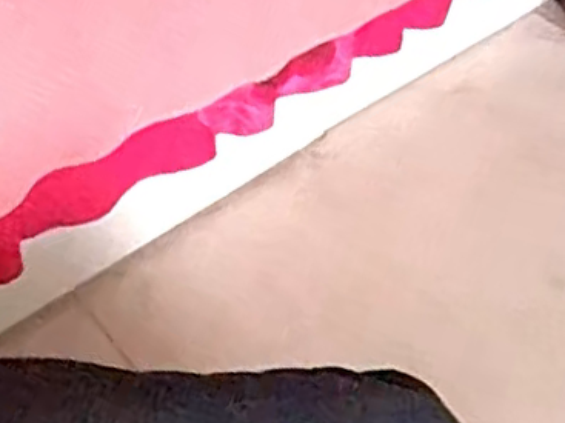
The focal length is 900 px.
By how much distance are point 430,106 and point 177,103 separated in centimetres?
46.1

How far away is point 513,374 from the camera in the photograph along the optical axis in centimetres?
92.8

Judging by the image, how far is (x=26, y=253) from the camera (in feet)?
2.414

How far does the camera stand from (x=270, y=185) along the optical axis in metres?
1.007

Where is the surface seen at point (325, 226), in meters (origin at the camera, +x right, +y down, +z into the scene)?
(0.044, 0.015, 0.988)

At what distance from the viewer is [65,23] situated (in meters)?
0.617

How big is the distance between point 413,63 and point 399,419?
0.730 m

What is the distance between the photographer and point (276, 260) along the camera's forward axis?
958 mm

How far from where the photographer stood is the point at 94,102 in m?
0.677

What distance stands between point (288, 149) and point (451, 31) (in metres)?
0.269

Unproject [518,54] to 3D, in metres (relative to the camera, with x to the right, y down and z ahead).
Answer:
(0.312, -0.212, 1.224)

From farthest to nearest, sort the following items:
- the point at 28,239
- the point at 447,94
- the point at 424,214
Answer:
1. the point at 447,94
2. the point at 424,214
3. the point at 28,239

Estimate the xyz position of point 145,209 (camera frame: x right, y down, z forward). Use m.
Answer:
(-0.129, -0.002, 0.832)

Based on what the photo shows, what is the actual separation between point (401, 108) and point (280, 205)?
215mm

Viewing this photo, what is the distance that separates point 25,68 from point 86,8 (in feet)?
0.205

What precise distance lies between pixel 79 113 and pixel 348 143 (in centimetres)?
44.0

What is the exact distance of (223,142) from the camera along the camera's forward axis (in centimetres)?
86.1

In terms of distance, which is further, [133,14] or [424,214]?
[424,214]

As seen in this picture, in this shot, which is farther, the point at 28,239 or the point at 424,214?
the point at 424,214

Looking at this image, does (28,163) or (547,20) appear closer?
(28,163)

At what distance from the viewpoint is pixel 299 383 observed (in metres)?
0.378

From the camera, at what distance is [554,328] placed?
0.961 metres

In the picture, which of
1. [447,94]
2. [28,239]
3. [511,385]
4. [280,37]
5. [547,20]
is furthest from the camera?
[547,20]
